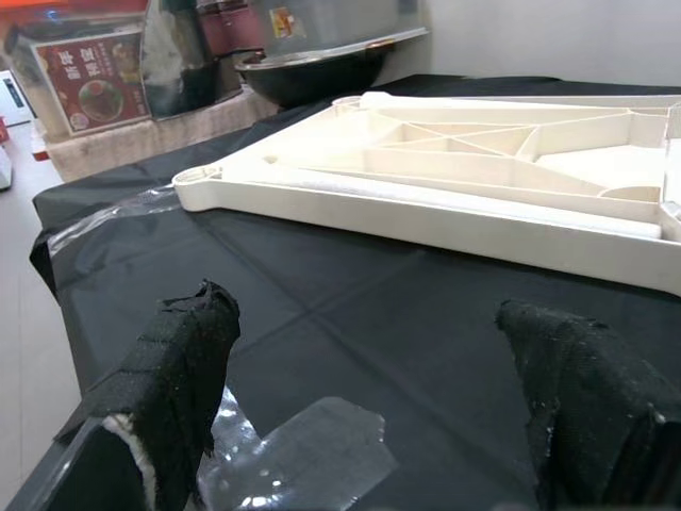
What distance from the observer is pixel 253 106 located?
3.485 ft

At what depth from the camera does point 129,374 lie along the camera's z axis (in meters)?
0.066

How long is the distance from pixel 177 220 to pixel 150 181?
16.5cm

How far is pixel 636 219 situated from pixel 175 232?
0.400 m

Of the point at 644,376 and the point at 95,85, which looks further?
the point at 95,85

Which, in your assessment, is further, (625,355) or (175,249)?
(175,249)

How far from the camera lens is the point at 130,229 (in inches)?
18.50

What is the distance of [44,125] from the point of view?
92.0 centimetres

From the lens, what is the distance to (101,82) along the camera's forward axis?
92.6 cm

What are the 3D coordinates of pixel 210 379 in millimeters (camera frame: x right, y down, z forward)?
(-26, 25, 85)

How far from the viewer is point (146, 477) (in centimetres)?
6.4

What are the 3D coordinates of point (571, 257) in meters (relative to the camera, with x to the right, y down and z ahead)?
(0.149, 0.002, 0.285)

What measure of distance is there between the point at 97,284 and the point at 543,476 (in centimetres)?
39.3

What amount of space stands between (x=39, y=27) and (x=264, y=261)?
843 millimetres

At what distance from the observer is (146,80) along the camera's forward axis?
95.9 centimetres

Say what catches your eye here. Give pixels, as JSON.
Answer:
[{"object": "clear bag", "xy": [293, 457]}]

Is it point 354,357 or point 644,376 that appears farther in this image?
point 354,357

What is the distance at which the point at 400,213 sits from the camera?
1.167ft
